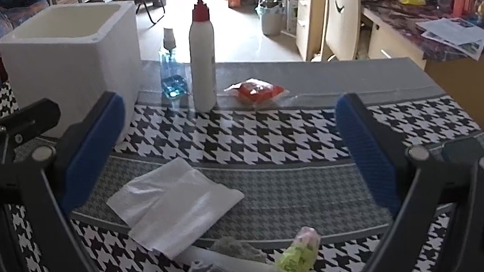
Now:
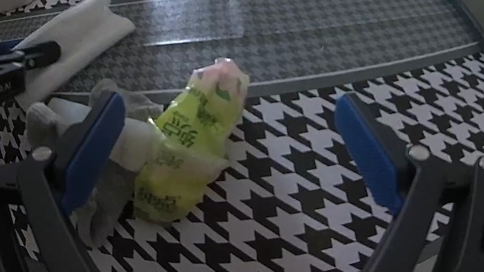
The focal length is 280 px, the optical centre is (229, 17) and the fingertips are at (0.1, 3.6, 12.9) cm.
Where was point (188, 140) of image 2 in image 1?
out of view
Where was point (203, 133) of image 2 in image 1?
[299, 268]
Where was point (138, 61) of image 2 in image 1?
[238, 219]
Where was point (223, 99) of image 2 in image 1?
[310, 250]
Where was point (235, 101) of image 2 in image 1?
[314, 250]
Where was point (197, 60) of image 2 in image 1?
[280, 221]
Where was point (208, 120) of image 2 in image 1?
[303, 263]
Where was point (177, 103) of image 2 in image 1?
[289, 254]
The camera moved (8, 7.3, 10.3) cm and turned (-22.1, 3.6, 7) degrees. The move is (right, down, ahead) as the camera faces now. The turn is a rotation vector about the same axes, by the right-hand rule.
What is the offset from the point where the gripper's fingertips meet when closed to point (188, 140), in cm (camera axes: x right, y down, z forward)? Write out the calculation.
In image 1: out of view, so can't triangulate
Estimated depth ~ 11.3 cm
Right of the camera ~ -1.8 cm
Down from the camera ~ 5.3 cm
Offset = (right, down, depth) - fingertips = (-1.8, 5.3, 11.3) - (0.1, 3.6, 12.9) = (-1.9, 1.7, -1.6) cm
Between the fingers? maybe
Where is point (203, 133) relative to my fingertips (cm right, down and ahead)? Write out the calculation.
In image 1: (299, 268)
Lens distortion: too large to triangulate
Estimated depth ~ 11.9 cm
Right of the camera ~ -1.2 cm
Down from the camera ~ 5.2 cm
Offset = (right, down, depth) - fingertips = (-1.2, 5.2, 11.9) - (0.1, 3.6, 12.9) = (-1.3, 1.6, -1.0) cm
Between the fingers? maybe
